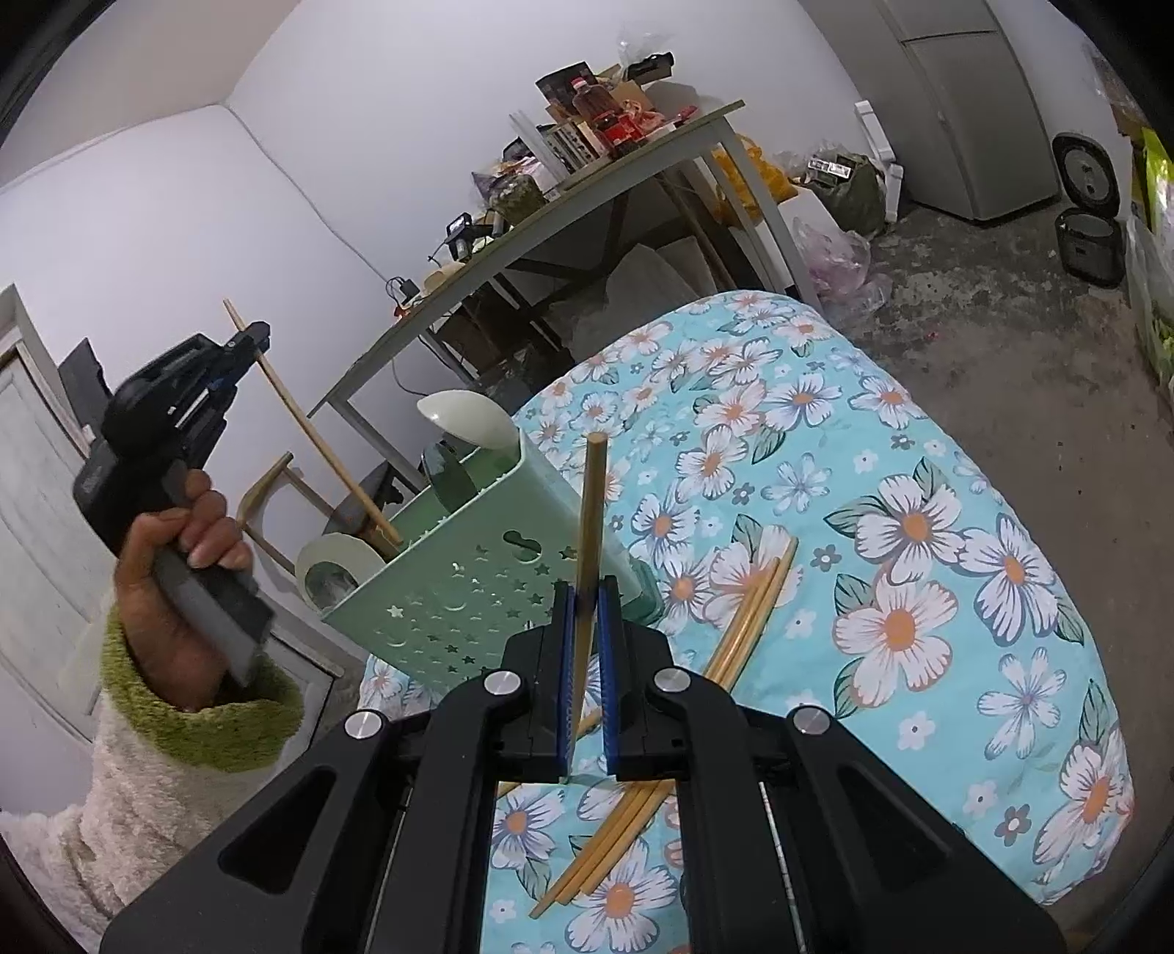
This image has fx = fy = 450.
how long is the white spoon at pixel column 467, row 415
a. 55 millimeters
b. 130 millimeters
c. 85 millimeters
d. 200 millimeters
a. 55 millimeters
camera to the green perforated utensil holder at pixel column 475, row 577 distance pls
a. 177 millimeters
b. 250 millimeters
b. 250 millimeters
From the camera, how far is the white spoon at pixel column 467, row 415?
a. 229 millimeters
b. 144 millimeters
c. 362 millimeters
a. 229 millimeters
